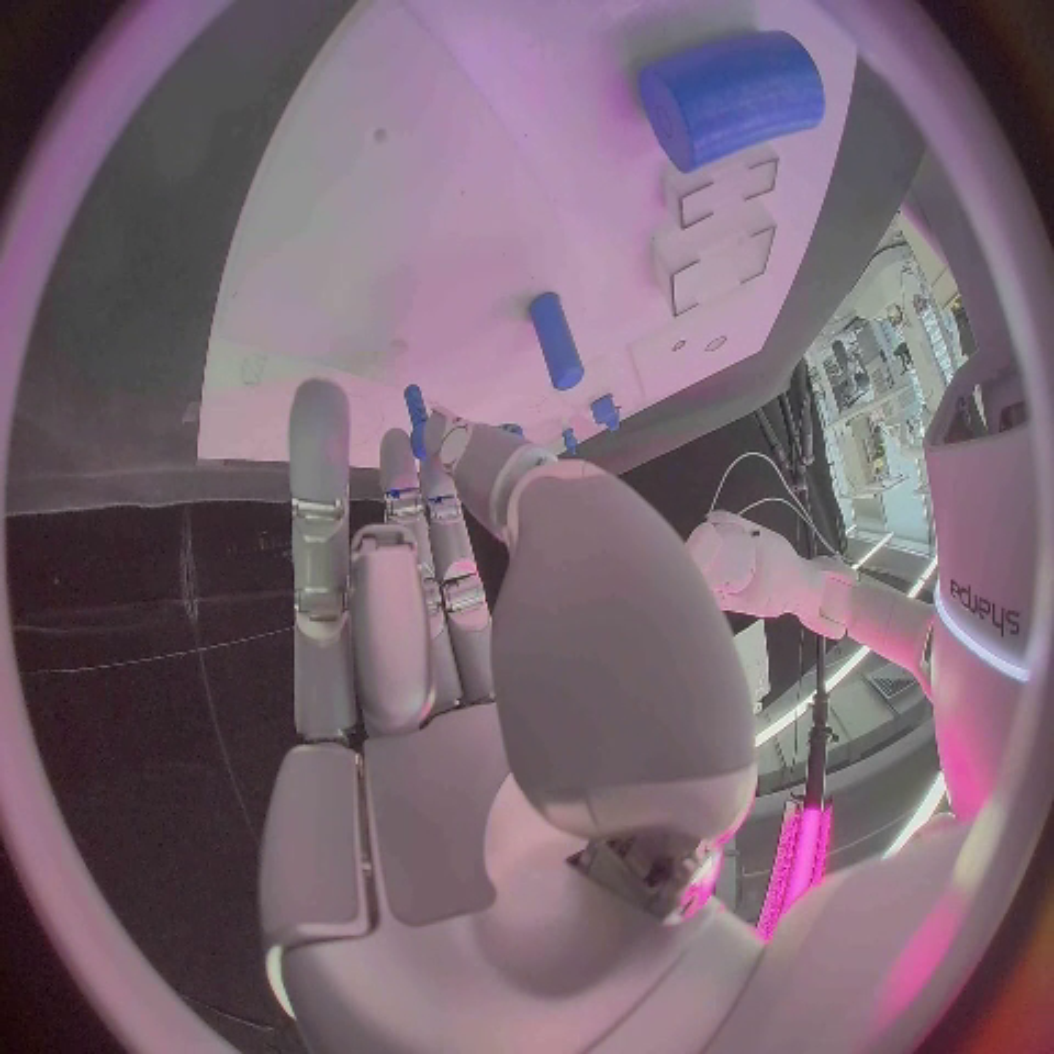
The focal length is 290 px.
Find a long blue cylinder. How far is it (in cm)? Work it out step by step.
Pixel: (565, 367)
Endpoints: (540, 294), (571, 388)
Size in pixels = √((571 − 540)² + (388 − 294)²) = 99 px
Real size ≈ 4.5 cm
Depth = focal length × real size ÷ size in pixels = 290 × 4.5 ÷ 99 = 13.2 cm
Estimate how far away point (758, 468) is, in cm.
61.3
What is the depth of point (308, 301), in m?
0.096
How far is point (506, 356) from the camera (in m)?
0.188
